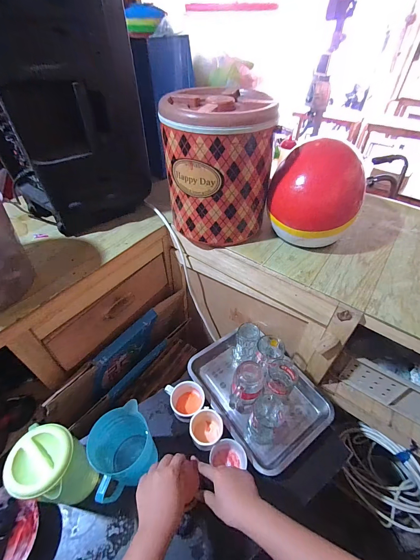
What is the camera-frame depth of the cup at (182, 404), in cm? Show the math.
Opposite edges: (175, 385), (189, 421)
Physical size parallel to the image plane ≈ 10.1 cm
Apparent size = √((189 − 175)² + (421 − 385)²) = 39 px
Focal length ≈ 270 px
Distance = focal length × physical size ÷ apparent size = 270 × 10.1 ÷ 39 = 69.9 cm
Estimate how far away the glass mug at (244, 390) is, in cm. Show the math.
Opposite edges: (255, 361), (238, 411)
Physical size parallel to the image plane ≈ 13.7 cm
Apparent size = √((255 − 238)² + (411 − 361)²) = 53 px
Distance = focal length × physical size ÷ apparent size = 270 × 13.7 ÷ 53 = 69.8 cm
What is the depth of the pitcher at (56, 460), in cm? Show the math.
Opposite edges: (2, 474), (98, 474)
Physical size parallel to the image plane ≈ 19.3 cm
Apparent size = 98 − 2 = 96 px
Distance = focal length × physical size ÷ apparent size = 270 × 19.3 ÷ 96 = 54.3 cm
